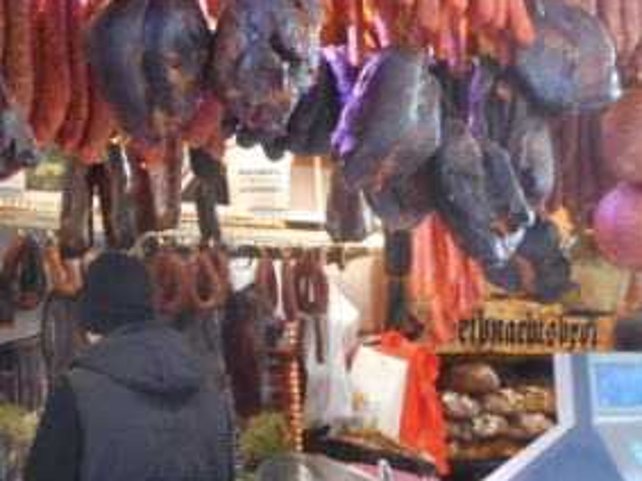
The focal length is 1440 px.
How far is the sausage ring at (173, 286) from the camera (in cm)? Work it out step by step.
Endpoints: (164, 247), (176, 316)
True span ≈ 31.8 cm
Span in the image = √((176 − 164)² + (316 − 247)²) = 70 px
Distance = focal length × true span ÷ span in the image = 1440 × 31.8 ÷ 70 = 654.2 cm
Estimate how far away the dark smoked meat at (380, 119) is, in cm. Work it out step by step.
Endpoints: (382, 49), (382, 186)
True span ≈ 29.5 cm
Span in the image = 186 − 49 = 137 px
Distance = focal length × true span ÷ span in the image = 1440 × 29.5 ÷ 137 = 310.1 cm
